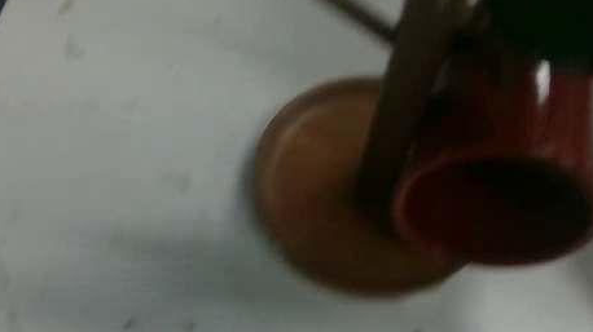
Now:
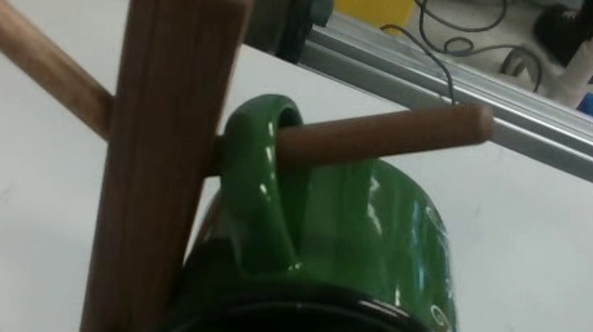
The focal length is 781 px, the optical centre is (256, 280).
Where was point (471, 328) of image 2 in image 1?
out of view
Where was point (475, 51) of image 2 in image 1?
out of view
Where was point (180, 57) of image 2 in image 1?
out of view
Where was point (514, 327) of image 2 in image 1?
out of view
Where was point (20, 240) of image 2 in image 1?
out of view
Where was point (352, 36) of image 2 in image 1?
out of view
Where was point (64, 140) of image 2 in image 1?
out of view
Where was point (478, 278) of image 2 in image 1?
out of view
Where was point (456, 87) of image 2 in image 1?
out of view
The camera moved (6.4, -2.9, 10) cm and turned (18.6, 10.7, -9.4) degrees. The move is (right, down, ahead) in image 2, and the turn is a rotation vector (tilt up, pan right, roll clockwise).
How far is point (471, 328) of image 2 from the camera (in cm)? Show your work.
Match in image 1: out of view, so can't triangulate
Depth ≈ 56.6 cm
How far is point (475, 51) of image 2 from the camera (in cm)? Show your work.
Match in image 1: out of view, so can't triangulate
Depth ≈ 211.0 cm
